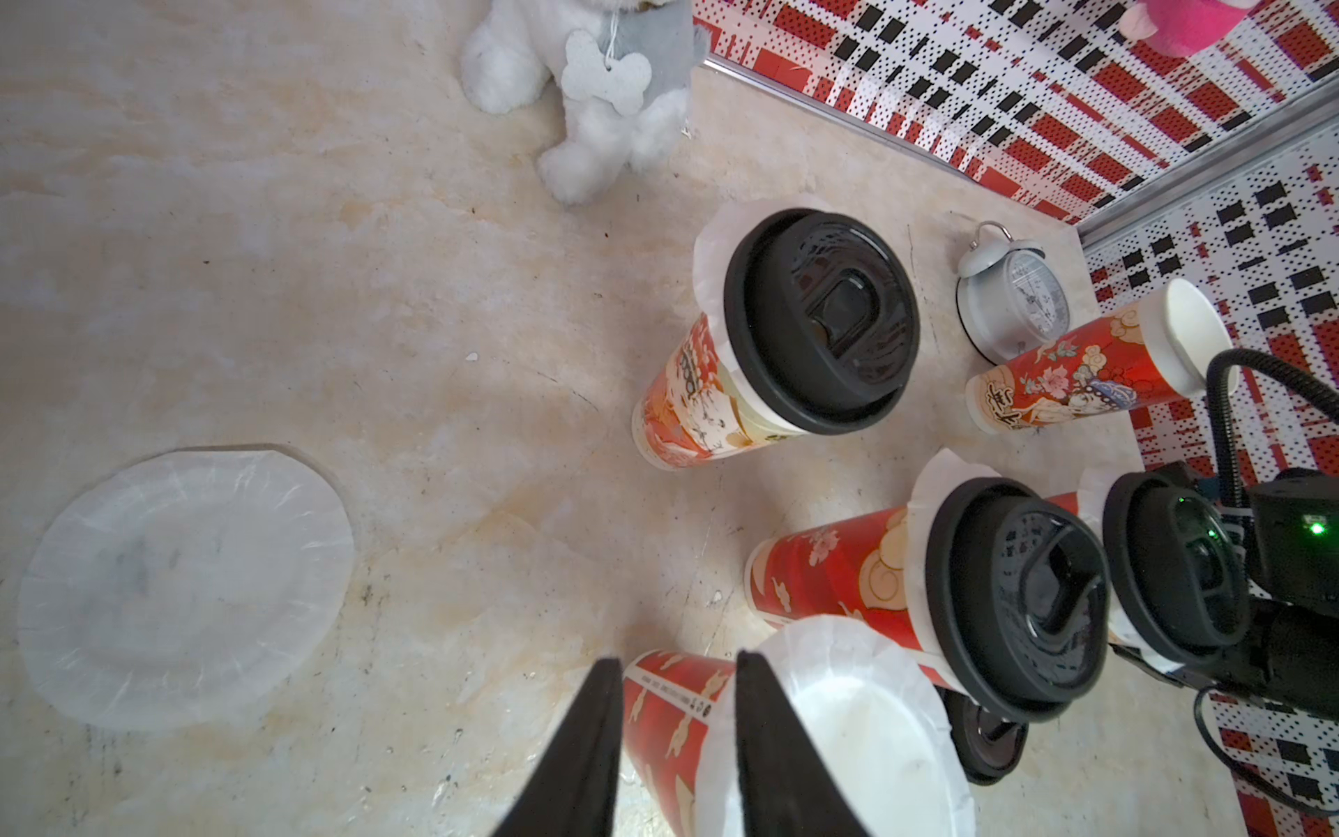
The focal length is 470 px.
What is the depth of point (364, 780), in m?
0.229
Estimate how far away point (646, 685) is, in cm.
24.2
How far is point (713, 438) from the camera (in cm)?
24.0
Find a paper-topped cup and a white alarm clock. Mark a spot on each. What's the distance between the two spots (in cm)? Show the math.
Paper-topped cup: pixel (667, 723), depth ≈ 19.6 cm
White alarm clock: pixel (1009, 298), depth ≈ 48.4 cm
Difference in the image plane ≈ 41.7 cm
Depth difference = 48.4 - 19.6 = 28.8 cm
Straight-line distance = sqrt(difference in the image plane^2 + depth difference^2) = sqrt(41.7^2 + 28.8^2) = 50.7 cm
